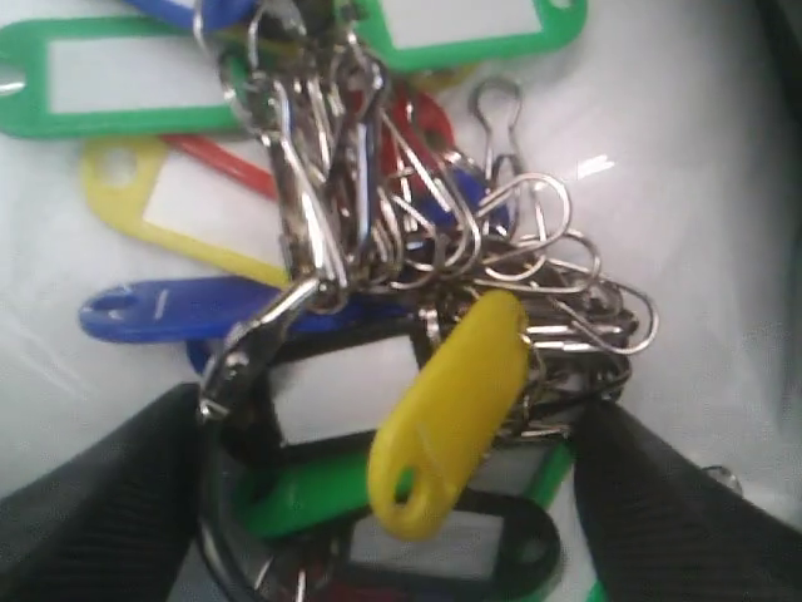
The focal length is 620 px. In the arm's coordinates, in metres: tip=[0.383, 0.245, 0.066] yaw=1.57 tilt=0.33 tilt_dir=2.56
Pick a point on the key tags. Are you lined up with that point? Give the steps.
Key tags: at (376, 226)
Going straight down, the gripper lands at: (397, 438)
Gap right in the image ~ -0.007 m
Gap up in the image ~ 0.041 m
Image right, in the arm's axes = (cos(yaw), sin(yaw)) = (cos(1.57), sin(1.57)) = (0.001, 1.000)
Image up, in the arm's axes = (-sin(yaw), cos(yaw)) = (-1.000, 0.001)
Move = gap right * image right + gap up * image up = -0.007 * (0.001, 1.000) + 0.041 * (-1.000, 0.001) = (-0.041, -0.007) m
Target = tip + move = (0.383, 0.245) + (-0.041, -0.007) = (0.342, 0.238) m
Length of the move = sqrt((-0.041)**2 + (-0.007)**2) = 0.042 m
Lined up (within 0.02 m)? 0.042 >= 0.02, so no
